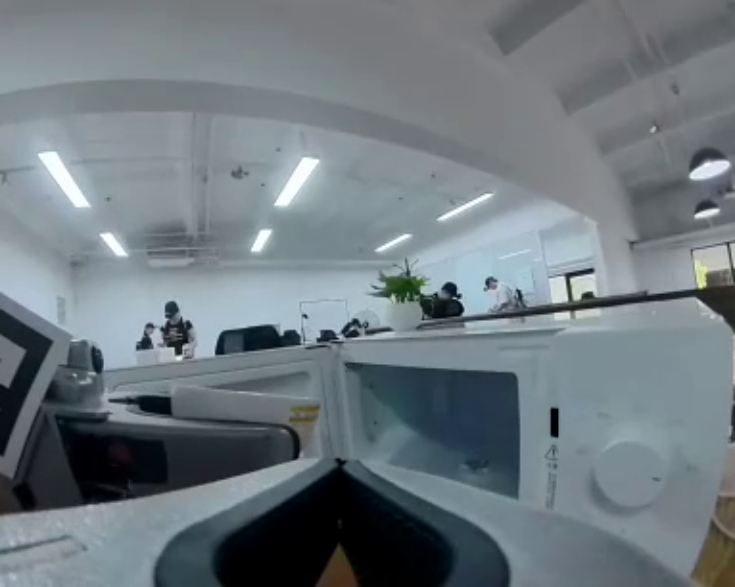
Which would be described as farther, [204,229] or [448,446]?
[204,229]

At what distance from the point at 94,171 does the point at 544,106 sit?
17.488ft

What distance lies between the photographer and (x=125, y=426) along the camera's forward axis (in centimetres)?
8.5

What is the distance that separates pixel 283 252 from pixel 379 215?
186.1 centimetres

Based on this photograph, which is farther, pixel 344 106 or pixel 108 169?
pixel 108 169

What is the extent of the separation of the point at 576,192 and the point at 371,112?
110.43 inches

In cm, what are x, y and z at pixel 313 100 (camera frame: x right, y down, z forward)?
(-25.3, -96.7, 131.1)

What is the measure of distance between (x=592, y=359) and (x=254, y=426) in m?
0.181

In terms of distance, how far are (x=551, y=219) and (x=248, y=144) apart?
4.479 m

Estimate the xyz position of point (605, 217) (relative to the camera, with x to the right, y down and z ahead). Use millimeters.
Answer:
(3375, -1136, 3510)

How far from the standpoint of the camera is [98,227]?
3.658 m

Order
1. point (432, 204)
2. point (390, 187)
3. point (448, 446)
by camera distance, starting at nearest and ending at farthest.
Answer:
1. point (448, 446)
2. point (390, 187)
3. point (432, 204)

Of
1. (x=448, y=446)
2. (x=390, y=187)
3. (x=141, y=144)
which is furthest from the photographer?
(x=390, y=187)

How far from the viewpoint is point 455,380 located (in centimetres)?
55.0

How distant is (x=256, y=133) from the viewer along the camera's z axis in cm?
299.2

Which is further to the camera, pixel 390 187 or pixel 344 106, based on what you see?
pixel 390 187

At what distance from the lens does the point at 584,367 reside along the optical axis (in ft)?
0.462

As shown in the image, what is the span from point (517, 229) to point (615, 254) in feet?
5.185

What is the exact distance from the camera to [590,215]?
123.87 inches

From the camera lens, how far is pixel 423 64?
1.791 m

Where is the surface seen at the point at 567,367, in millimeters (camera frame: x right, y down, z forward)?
(118, 41, 150)

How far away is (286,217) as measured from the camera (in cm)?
486.2

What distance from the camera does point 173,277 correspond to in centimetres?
463.7
